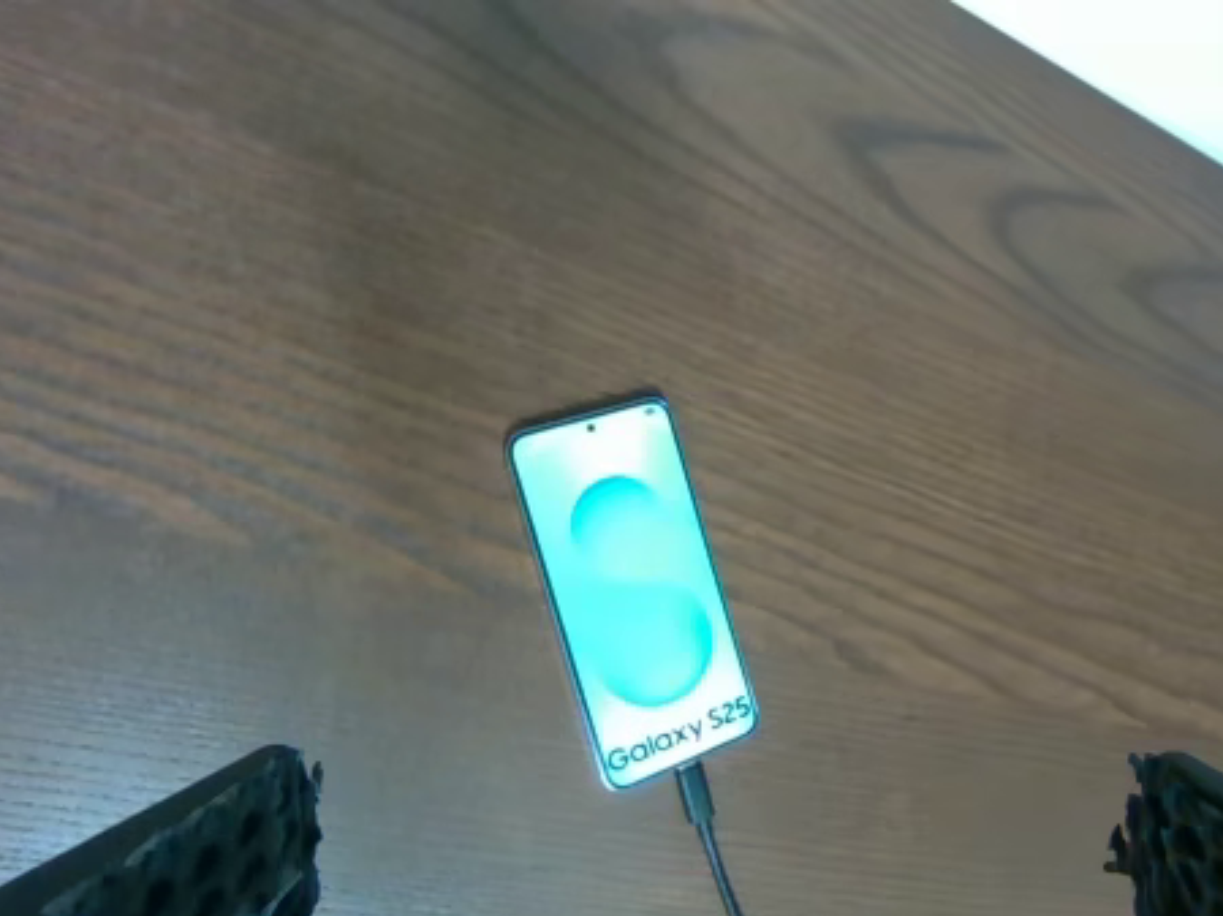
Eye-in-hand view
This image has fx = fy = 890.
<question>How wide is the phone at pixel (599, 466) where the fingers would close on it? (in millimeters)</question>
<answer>68 mm.</answer>
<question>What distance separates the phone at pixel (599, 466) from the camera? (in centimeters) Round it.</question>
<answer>35 cm.</answer>
